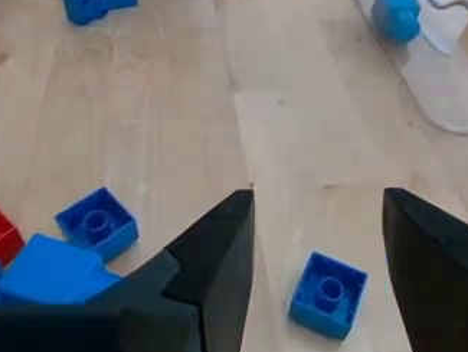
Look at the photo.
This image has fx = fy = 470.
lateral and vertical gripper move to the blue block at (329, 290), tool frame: right: 0.8 inches and down: 4.4 inches
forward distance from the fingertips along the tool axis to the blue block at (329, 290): 4.1 inches
